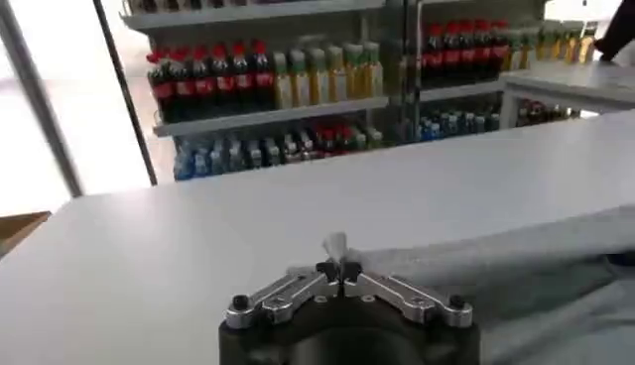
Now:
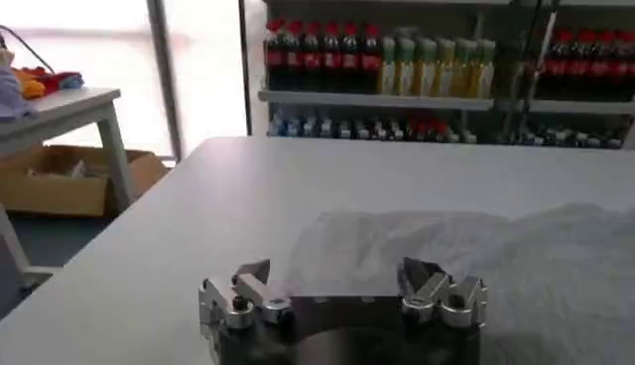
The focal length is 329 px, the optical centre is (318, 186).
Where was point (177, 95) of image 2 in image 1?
[66, 144]
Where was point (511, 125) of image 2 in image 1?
[408, 116]
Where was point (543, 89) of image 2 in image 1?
[427, 80]
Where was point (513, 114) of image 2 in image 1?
[407, 106]
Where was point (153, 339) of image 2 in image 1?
out of view
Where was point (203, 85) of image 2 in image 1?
[96, 128]
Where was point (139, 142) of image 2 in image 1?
[30, 203]
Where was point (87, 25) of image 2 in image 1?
out of view
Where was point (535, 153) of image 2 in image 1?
[413, 151]
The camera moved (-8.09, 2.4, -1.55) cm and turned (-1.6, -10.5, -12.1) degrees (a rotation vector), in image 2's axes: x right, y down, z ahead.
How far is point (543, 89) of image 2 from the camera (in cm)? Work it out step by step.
In image 1: (427, 80)
Lens distortion: small
With the camera's turn undone = (427, 80) rotated by (1.6, 10.5, 12.1) degrees = (524, 94)
Shift in x = 524 - 543 = -19 px
Pixels from centre = 524 - 318 = 206 px
Depth = (focal length * move right - pixels from centre * move ahead) / shift = (329 * (-8.09) - 206 * (-1.55)) / (-19) = (-2661.61 - (-319.3)) / (-19) = -2342.31 / (-19) = 123.3 cm
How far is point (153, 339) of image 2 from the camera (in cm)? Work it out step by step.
In image 1: out of view, so can't triangulate
Depth: about 19.5 cm
